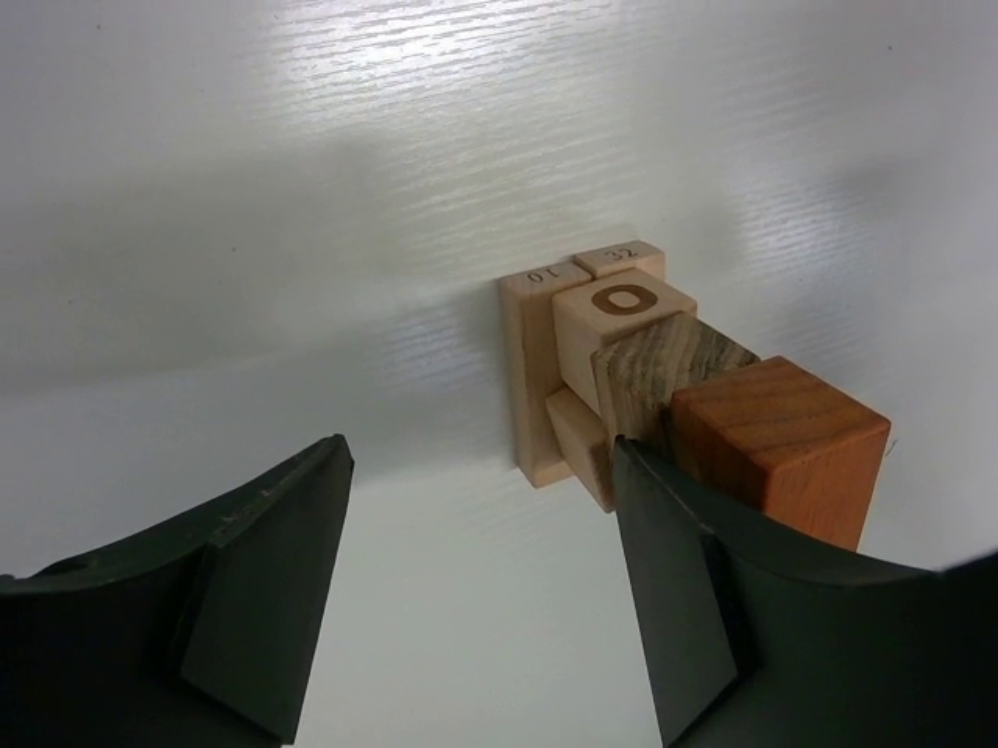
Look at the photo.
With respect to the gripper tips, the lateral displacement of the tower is 4.1 centimetres right.
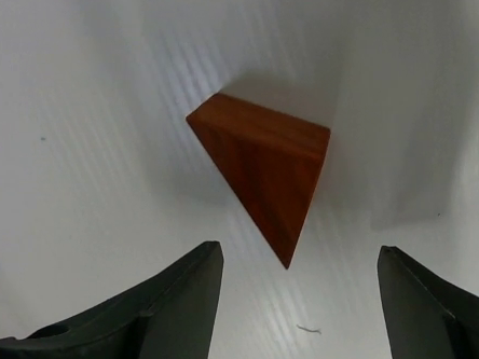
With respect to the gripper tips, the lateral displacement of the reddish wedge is 0.7 centimetres left.
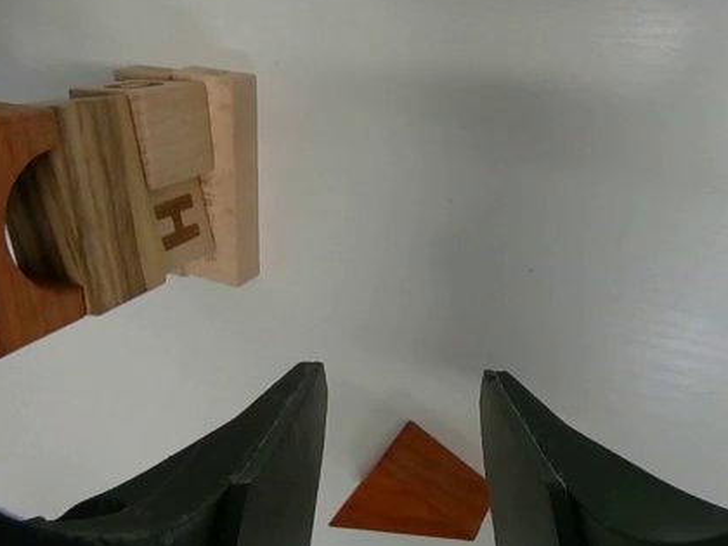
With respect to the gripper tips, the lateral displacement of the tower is 8.4 centimetres left.
